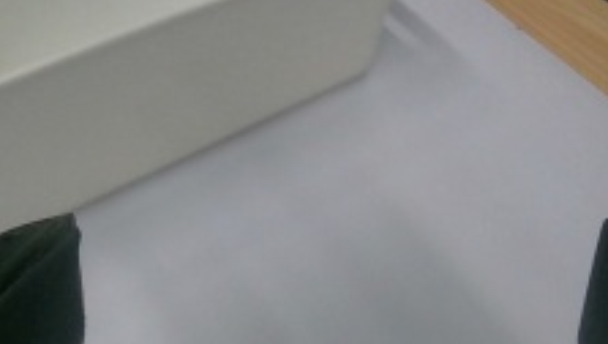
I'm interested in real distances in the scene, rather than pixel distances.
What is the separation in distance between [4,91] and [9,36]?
0.108 metres

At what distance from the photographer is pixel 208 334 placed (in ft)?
0.812

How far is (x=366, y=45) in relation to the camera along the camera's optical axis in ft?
1.034

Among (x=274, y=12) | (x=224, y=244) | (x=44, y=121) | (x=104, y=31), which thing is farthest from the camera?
(x=104, y=31)

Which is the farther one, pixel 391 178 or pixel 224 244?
pixel 391 178

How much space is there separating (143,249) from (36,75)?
0.098m

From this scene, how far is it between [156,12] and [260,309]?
181 mm

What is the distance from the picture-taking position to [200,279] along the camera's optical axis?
262mm

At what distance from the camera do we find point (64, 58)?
0.205 m

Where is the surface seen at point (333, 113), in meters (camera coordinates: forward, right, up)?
(0.326, 0.016, 0.031)

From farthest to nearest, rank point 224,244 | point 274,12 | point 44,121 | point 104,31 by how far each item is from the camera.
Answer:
1. point 104,31
2. point 224,244
3. point 274,12
4. point 44,121

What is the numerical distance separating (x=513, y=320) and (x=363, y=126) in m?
0.124

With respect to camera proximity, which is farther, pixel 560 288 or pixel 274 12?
pixel 560 288

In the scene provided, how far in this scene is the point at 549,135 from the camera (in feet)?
1.083

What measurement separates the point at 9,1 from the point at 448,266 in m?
0.241

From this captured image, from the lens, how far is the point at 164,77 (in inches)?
9.52

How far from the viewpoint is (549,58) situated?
0.365 metres

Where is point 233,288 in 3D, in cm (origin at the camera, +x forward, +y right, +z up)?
(26.1, -3.2, -5.2)

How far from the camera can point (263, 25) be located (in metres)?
0.254

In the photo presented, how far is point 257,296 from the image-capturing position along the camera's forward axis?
26.0cm

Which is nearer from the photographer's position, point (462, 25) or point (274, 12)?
point (274, 12)

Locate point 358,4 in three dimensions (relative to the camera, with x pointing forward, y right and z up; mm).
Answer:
(283, 25, 77)

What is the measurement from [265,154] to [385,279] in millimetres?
89
